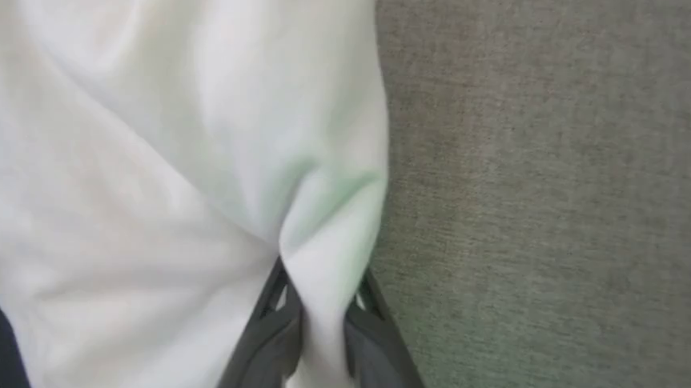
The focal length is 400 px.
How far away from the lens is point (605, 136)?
0.415ft

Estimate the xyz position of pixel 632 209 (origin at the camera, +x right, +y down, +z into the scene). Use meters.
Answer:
(0.085, 0.005, 0.122)

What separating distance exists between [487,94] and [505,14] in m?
0.030

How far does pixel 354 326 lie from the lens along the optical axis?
0.253 ft

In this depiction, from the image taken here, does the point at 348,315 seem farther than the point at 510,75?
No

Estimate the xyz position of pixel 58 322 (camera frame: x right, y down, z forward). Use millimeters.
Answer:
(-77, 34, 98)

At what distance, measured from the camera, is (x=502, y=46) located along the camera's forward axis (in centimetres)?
13.3

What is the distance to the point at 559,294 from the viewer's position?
0.119 meters

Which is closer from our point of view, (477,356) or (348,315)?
(348,315)

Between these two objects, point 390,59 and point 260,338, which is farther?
point 390,59

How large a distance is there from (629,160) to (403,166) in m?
0.068

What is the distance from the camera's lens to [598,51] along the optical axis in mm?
132

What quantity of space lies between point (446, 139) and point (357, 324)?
0.236 ft

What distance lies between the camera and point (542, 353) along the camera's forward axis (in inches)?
4.63

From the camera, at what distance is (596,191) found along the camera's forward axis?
12.3cm

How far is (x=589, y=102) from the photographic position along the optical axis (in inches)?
5.07

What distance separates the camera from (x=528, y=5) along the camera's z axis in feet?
0.449

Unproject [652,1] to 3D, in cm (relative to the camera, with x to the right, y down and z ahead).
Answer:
(10.2, -6.4, 13.6)

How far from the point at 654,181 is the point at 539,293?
0.049 meters

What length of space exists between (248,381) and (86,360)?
2.54 inches
